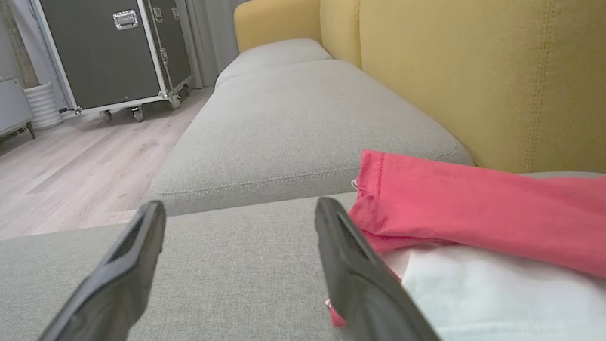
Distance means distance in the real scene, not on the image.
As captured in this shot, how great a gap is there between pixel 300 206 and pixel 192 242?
13.4 centimetres

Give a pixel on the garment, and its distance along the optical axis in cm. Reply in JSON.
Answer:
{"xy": [506, 242], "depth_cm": 21.5}

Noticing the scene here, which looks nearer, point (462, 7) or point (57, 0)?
point (462, 7)

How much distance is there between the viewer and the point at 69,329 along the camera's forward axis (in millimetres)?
62

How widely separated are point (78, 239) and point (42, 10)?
2588mm

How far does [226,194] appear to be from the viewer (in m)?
0.585

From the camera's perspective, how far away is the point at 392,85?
1.128m

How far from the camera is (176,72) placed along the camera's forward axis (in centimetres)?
284.2

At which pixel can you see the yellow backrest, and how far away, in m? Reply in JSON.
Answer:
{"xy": [545, 16], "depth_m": 0.506}

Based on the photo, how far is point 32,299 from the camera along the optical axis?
28.7 cm

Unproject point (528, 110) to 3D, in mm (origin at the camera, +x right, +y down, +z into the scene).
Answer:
(299, -80, 557)

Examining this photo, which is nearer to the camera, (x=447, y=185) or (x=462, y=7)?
(x=447, y=185)

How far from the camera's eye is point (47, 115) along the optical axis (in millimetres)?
2836

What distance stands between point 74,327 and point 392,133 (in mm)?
634

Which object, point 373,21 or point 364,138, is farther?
point 373,21

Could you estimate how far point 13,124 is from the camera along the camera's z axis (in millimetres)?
2345

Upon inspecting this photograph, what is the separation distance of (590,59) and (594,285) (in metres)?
0.406

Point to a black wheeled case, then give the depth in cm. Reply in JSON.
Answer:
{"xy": [106, 7], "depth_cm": 225.3}

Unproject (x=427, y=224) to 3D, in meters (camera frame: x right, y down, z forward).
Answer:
(0.071, 0.032, 0.232)

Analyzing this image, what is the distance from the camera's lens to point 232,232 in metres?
0.371
